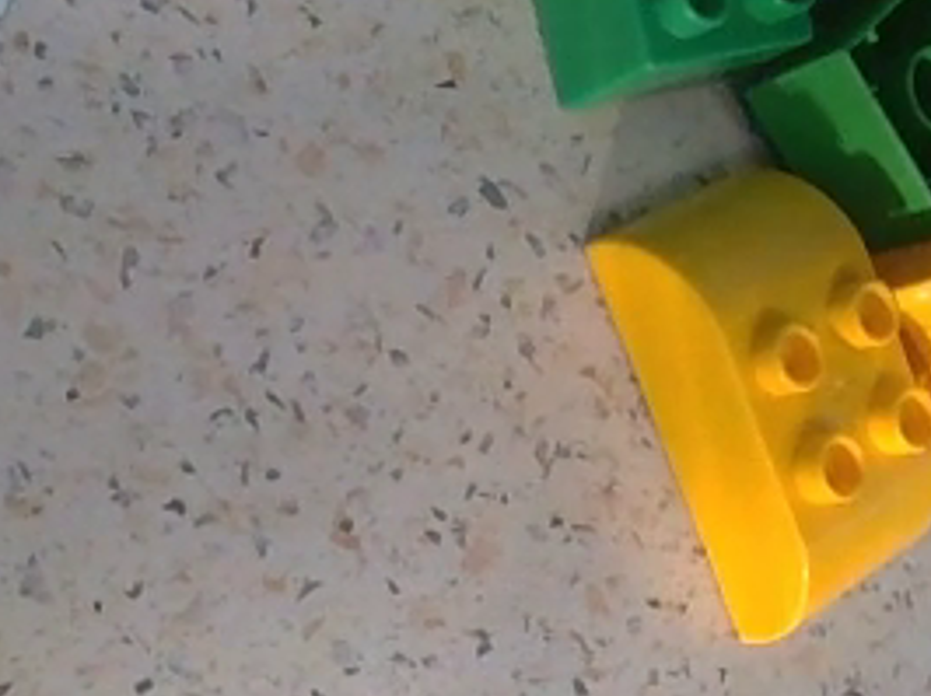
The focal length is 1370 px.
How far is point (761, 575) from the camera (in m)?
0.190
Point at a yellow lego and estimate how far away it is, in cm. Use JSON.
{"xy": [754, 313], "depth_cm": 18.1}
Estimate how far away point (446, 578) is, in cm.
18.0
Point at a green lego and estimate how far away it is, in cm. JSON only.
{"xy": [918, 103], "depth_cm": 20.1}
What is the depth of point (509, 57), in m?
0.190
